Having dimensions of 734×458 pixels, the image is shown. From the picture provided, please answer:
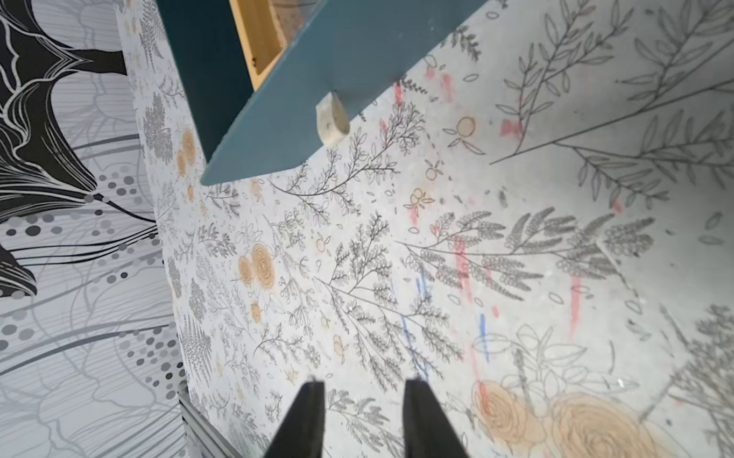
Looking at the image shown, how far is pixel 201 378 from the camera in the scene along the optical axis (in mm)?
548

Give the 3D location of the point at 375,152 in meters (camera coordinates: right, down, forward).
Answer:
(0.004, -0.040, 0.198)

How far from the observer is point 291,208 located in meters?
0.273

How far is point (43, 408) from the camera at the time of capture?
21.97 inches

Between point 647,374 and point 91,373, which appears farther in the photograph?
point 91,373

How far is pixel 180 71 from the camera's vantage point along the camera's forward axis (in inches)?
8.48

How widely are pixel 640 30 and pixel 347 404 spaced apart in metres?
0.258

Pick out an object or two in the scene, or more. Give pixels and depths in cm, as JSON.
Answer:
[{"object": "drawer", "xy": [382, 11], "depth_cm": 11.6}]

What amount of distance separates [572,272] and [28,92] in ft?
2.393

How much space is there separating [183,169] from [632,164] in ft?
1.485

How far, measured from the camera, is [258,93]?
13.8 cm

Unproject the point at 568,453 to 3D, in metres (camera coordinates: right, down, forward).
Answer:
(0.082, 0.085, 0.156)

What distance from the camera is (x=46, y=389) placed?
0.559 m

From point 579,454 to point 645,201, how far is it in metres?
0.098

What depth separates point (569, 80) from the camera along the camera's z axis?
0.123m

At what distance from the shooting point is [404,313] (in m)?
0.208

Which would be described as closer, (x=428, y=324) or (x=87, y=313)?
(x=428, y=324)

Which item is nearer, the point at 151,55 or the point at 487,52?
the point at 487,52
